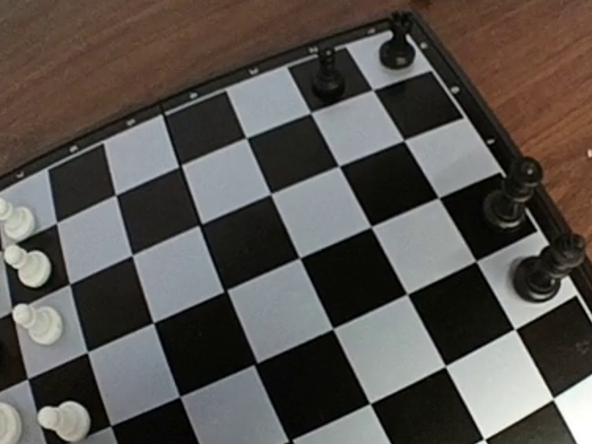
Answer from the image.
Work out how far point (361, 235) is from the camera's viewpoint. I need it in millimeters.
212 mm

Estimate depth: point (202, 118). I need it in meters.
0.245 m

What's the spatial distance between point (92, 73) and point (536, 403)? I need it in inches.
11.2 in

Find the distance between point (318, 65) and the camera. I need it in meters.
0.252 m

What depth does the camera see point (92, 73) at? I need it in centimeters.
28.8 cm

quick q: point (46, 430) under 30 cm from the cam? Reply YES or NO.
YES

